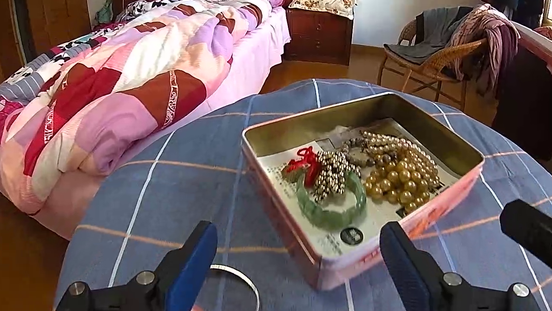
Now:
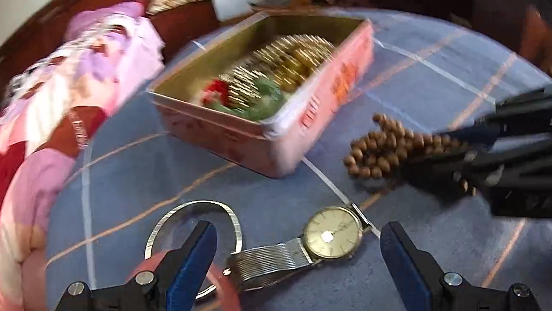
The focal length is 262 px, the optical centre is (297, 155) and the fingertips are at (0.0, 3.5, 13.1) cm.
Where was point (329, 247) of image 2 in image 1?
out of view
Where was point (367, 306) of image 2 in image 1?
out of view
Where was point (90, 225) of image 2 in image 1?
[134, 222]
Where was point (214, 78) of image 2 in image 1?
[312, 143]
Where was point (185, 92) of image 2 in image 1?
[279, 142]
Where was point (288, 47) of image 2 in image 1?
[394, 146]
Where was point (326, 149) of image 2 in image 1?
[370, 284]
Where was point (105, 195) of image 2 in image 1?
[161, 202]
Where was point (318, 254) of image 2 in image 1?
out of view
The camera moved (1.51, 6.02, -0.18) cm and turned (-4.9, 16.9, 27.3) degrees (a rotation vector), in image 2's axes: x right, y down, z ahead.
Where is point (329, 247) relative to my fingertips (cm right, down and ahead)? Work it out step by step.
In image 1: out of view, so can't triangulate
Depth by eye ≈ 12.7 cm
Right of the camera ≈ 1.6 cm
Down from the camera ≈ 4.7 cm
Offset = (right, down, depth) − fingertips = (1.6, 4.7, 12.7) − (0.0, 3.5, 13.1) = (1.6, 1.2, -0.4) cm
Between the fingers? maybe
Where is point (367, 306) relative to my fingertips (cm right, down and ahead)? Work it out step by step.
In image 1: out of view, so can't triangulate
Depth by eye ≈ 11.3 cm
Right of the camera ≈ 3.5 cm
Down from the camera ≈ 7.6 cm
Offset = (right, down, depth) − fingertips = (3.5, 7.6, 11.3) − (0.0, 3.5, 13.1) = (3.5, 4.1, -1.8) cm
Between the fingers? no
